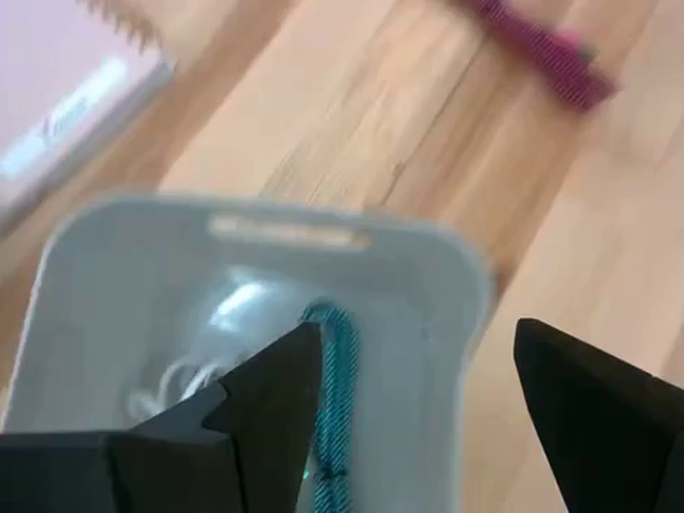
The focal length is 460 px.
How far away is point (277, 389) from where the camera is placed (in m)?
0.073

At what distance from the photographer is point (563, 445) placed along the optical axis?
0.269ft

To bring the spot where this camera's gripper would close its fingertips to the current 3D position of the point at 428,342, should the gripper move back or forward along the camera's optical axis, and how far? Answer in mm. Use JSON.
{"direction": "forward", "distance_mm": 113}

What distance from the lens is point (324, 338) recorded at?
0.217 m

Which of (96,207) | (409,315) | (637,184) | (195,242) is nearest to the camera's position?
(96,207)

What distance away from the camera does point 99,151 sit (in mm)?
246

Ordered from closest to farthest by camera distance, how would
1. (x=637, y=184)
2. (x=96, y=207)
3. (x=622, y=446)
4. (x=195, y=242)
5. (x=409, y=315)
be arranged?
(x=622, y=446) < (x=96, y=207) < (x=195, y=242) < (x=409, y=315) < (x=637, y=184)

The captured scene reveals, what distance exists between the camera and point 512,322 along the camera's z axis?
0.228 m

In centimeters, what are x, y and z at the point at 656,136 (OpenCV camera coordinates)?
(18.1, -7.0, 25.2)

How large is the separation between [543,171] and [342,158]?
0.362 ft

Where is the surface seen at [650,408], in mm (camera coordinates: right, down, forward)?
(43, 21, 61)

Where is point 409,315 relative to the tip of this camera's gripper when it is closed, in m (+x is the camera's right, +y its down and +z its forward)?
(0.015, 0.009, 0.115)

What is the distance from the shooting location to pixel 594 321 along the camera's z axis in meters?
0.229

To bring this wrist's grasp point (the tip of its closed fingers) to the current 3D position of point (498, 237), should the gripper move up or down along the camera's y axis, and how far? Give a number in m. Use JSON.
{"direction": "up", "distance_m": 0.030}

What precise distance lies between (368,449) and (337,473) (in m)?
0.018

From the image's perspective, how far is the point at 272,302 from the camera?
0.733 ft

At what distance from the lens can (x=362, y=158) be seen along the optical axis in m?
0.247

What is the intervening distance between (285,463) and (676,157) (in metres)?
0.280

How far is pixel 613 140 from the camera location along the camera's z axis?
0.251 metres

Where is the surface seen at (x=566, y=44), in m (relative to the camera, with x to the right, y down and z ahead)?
(0.125, -0.118, 0.247)

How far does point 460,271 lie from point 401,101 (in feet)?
0.436

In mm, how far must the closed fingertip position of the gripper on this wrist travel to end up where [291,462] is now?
42

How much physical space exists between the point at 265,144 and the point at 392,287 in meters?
0.102

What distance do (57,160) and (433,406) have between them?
0.714ft

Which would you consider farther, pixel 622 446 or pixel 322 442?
pixel 322 442

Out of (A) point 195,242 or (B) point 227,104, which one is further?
(B) point 227,104

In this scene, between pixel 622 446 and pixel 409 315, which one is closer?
pixel 622 446
